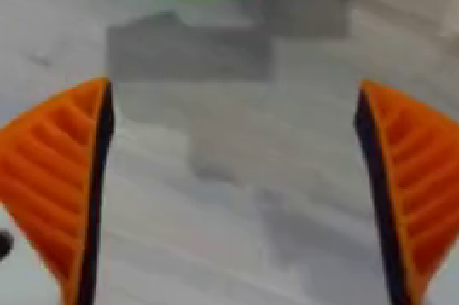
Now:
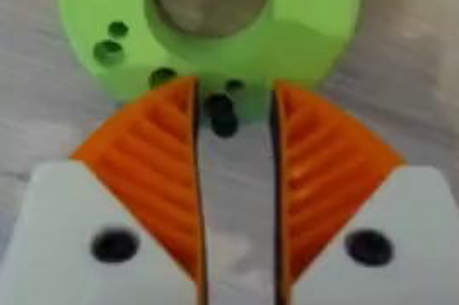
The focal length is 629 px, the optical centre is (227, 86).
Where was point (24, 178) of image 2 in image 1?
[47, 63]
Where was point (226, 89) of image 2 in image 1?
out of view
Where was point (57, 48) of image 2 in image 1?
out of view
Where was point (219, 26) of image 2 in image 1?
out of view
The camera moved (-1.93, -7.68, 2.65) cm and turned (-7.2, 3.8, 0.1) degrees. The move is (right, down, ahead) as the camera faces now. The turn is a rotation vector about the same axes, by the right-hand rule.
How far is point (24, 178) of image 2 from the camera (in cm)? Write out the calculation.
Match in image 1: (47, 63)
Lens distortion: small
With the camera's turn undone = (47, 63) rotated by (7.2, -3.8, -0.1) degrees = (-2, -18)
Parallax in y = -18 - 178 = -196 px
Pixels from centre = -18 - 86 = -104 px
Depth = (focal length · move down - pixels from centre · move ahead) / parallax = (629 · (-7.68) - (-104) · 2.65) / (-196) = (-4830.72 - (-275.6)) / (-196) = -4555.12 / (-196) = 23.2 cm
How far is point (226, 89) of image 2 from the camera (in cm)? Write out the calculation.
Match in image 1: out of view, so can't triangulate
Estimated depth ≈ 20.9 cm
